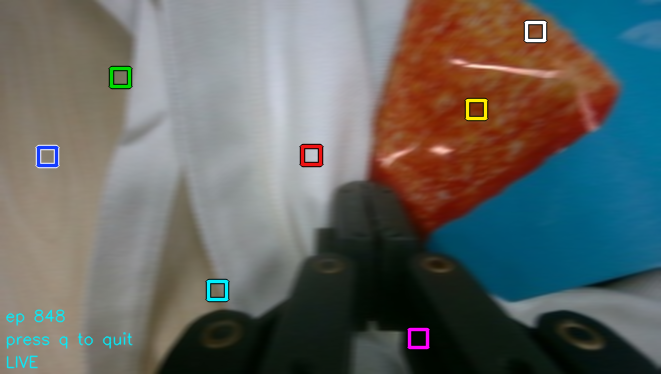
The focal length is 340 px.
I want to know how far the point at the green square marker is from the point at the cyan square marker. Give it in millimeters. Approximately 127 mm
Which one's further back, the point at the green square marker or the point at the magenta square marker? The point at the green square marker
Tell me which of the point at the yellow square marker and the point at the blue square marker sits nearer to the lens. The point at the yellow square marker
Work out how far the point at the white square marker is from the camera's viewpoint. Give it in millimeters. Approximately 89 mm
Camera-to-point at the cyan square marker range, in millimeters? Approximately 158 mm
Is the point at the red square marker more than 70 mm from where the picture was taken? Yes
